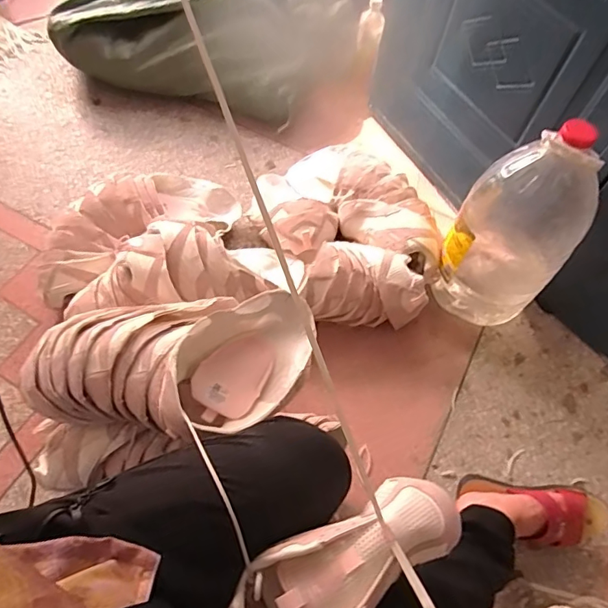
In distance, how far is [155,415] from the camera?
56.6cm

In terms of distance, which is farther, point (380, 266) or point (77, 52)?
point (77, 52)

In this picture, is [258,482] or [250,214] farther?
[250,214]

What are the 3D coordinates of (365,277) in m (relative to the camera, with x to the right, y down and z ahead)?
(0.114, -0.050, 0.901)

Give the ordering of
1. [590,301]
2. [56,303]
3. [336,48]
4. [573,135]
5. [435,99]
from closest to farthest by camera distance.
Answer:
1. [573,135]
2. [56,303]
3. [590,301]
4. [435,99]
5. [336,48]

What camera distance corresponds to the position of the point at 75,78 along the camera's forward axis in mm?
1275

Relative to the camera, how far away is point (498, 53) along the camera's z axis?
0.896 m

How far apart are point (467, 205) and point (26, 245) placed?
89.9 cm

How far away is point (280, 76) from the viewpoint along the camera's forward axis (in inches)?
47.14

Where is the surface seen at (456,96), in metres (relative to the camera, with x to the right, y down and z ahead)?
(0.321, -0.438, 1.043)

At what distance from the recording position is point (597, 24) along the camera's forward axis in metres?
0.738

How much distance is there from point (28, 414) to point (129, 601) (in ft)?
2.094

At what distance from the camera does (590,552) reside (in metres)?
0.807

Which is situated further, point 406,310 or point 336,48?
point 336,48

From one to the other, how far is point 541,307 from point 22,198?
3.836 feet

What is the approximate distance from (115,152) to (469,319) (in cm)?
91.2

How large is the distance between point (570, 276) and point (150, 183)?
0.829m

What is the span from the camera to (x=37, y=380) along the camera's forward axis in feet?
2.021

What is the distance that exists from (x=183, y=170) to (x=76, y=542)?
98.4 centimetres

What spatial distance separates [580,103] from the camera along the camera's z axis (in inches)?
31.37

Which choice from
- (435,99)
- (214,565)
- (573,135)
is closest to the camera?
(214,565)

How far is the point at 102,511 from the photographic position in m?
0.379

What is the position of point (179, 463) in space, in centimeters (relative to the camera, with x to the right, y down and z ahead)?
(-11.8, 15.1, 44.5)
